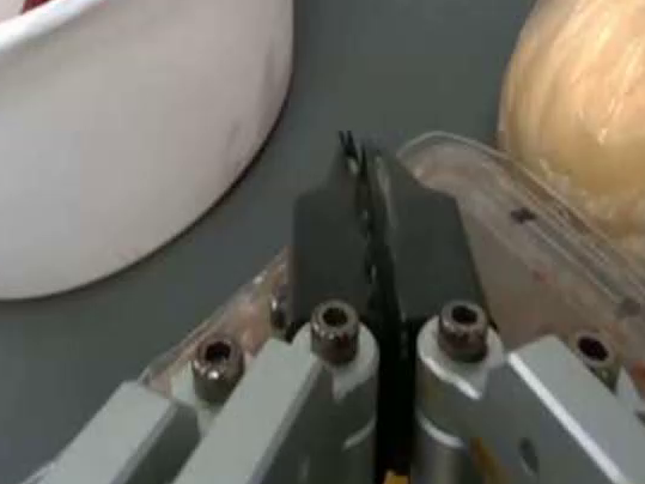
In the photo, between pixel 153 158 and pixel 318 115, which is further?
pixel 318 115

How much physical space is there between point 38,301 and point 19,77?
0.300 ft

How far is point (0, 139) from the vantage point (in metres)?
0.156

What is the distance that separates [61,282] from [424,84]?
15.5cm

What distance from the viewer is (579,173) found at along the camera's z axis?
6.62 inches

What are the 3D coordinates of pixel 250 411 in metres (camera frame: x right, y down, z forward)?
(-0.009, 0.016, 0.075)

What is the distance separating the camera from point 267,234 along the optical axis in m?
0.218

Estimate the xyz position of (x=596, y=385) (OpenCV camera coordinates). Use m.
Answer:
(0.035, 0.014, 0.077)

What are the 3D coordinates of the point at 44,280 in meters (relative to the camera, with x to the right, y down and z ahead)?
(-0.097, 0.010, 0.204)

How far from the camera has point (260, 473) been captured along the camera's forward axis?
0.222 ft

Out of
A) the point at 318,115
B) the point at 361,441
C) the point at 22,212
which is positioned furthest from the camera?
the point at 318,115

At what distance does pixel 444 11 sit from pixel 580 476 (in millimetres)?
233

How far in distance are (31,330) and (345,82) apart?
0.485 feet

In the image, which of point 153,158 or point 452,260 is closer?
point 452,260

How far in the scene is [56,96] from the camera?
15.6 cm

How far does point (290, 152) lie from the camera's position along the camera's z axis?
24.2 centimetres

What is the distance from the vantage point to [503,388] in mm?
83

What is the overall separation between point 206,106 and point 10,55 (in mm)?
69

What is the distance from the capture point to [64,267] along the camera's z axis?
0.660 ft

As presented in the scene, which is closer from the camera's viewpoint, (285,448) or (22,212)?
(285,448)

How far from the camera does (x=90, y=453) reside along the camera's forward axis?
2.83 inches

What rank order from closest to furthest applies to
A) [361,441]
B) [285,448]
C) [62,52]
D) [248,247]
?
[285,448] < [361,441] < [62,52] < [248,247]

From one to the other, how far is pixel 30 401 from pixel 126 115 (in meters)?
0.082
